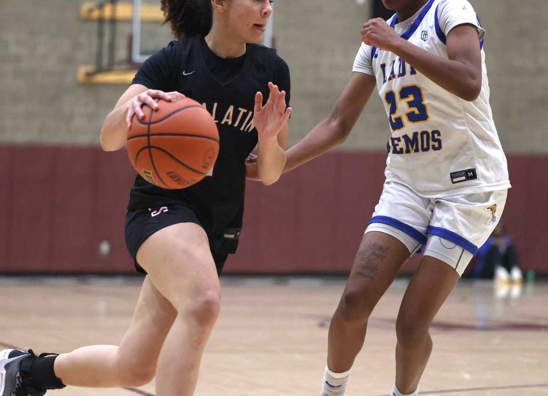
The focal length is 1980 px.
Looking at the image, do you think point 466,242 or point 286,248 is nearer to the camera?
point 466,242

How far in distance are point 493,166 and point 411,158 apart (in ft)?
1.00

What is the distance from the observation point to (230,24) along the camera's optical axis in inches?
256

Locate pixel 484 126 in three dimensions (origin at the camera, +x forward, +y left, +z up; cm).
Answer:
(725, -77, 26)

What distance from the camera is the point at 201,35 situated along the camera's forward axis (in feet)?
22.5

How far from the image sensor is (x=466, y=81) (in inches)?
262

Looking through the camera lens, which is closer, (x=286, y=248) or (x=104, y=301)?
(x=104, y=301)

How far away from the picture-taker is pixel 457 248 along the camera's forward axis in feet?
23.0

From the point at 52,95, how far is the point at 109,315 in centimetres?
1127

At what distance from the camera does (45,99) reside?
29206 mm

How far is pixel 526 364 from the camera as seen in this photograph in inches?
510

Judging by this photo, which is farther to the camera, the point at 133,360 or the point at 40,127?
the point at 40,127

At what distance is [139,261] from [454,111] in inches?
56.6

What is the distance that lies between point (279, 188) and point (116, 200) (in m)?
2.69

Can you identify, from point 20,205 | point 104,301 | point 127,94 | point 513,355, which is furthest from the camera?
point 20,205

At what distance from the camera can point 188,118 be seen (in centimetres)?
602

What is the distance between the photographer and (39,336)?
14861 millimetres

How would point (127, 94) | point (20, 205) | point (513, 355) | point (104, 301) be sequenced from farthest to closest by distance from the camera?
point (20, 205) → point (104, 301) → point (513, 355) → point (127, 94)

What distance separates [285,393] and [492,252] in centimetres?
2180

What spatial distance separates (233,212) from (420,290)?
790 mm

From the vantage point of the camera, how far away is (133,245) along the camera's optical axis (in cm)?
636

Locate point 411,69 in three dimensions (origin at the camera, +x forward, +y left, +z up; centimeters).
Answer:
(724, -50, 47)

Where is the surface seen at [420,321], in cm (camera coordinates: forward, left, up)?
(696, -51, -43)
